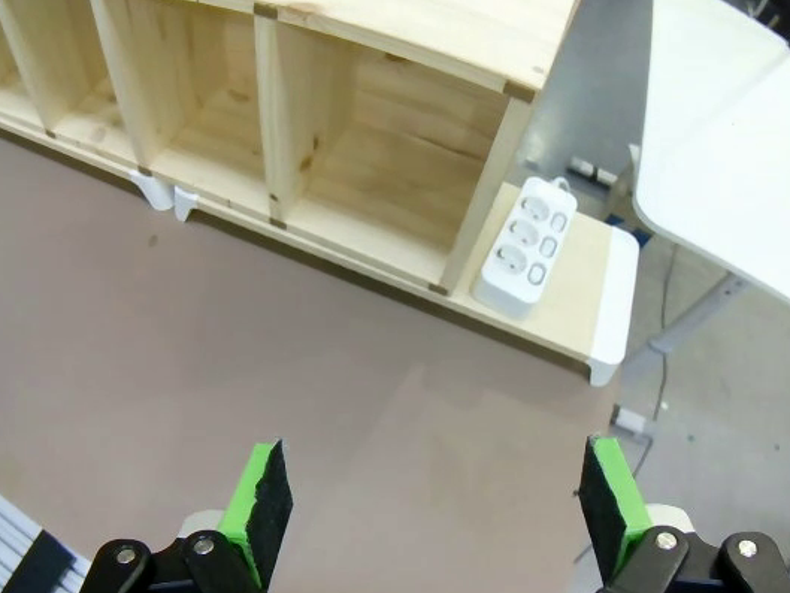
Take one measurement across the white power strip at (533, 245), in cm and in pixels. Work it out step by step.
Physical size ~ 6.9 cm
Edge pixels: (502, 230), (556, 257)
Size in the image = sqrt((556 - 502)**2 + (257 - 230)**2) = 60 px
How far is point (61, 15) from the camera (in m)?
0.494
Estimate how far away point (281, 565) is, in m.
0.466
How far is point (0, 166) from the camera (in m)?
0.615
